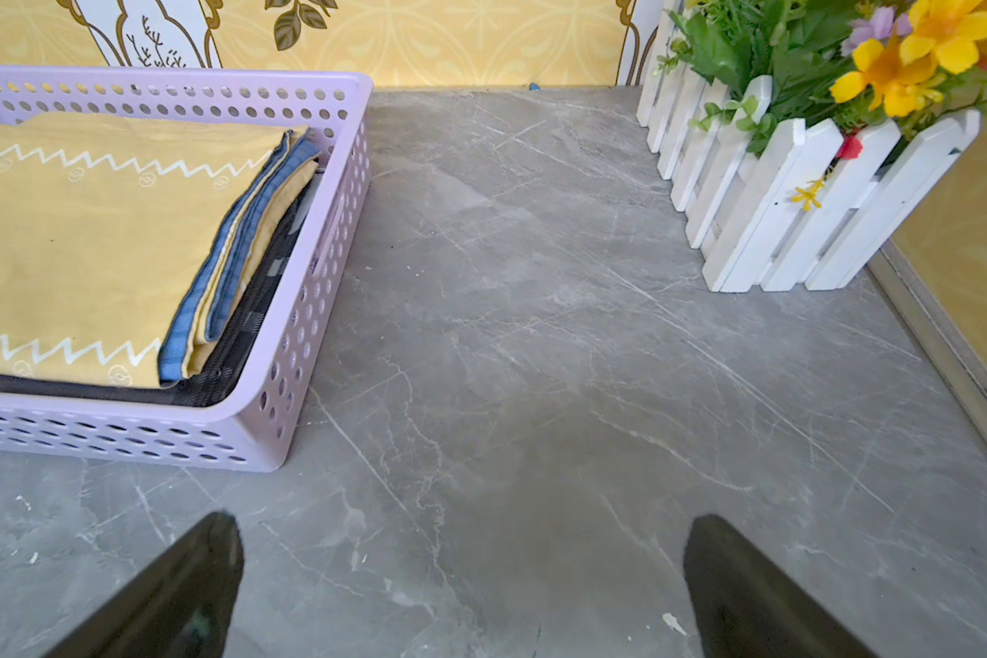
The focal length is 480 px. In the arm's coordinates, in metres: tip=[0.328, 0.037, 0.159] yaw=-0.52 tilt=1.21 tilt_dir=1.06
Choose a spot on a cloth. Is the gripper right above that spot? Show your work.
Cloth: at (22, 262)
Spot straight below the gripper: (459, 650)
Gap right in the picture ≈ -0.253 m
Gap up in the picture ≈ 0.160 m
Picture right, in the arm's axes = (cos(yaw), sin(yaw)) = (cos(-0.52), sin(-0.52)) = (0.868, -0.497)
Picture up, in the arm's axes = (-sin(yaw), cos(yaw)) = (0.497, 0.868)
Move = gap right × picture right + gap up × picture up = -0.253 × (0.868, -0.497) + 0.160 × (0.497, 0.868) = (-0.140, 0.265) m
New position = tip + move = (0.328, 0.037) + (-0.140, 0.265) = (0.188, 0.302) m
Length of the move = √((-0.140)² + 0.265²) = 0.300 m
Lined up (within 0.02 m)? 0.300 ≥ 0.02, so no
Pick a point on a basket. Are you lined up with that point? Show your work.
Basket: at (239, 433)
Spot straight below the gripper: (459, 650)
Gap right in the picture ≈ -0.095 m
Gap up in the picture ≈ 0.063 m
Picture right, in the arm's axes = (cos(yaw), sin(yaw)) = (cos(-0.52), sin(-0.52)) = (0.868, -0.497)
Picture up, in the arm's axes = (-sin(yaw), cos(yaw)) = (0.497, 0.868)
Move = gap right × picture right + gap up × picture up = -0.095 × (0.868, -0.497) + 0.063 × (0.497, 0.868) = (-0.051, 0.102) m
New position = tip + move = (0.328, 0.037) + (-0.051, 0.102) = (0.277, 0.139) m
Length of the move = √((-0.051)² + 0.102²) = 0.114 m
Lined up (within 0.02 m)? 0.114 ≥ 0.02, so no
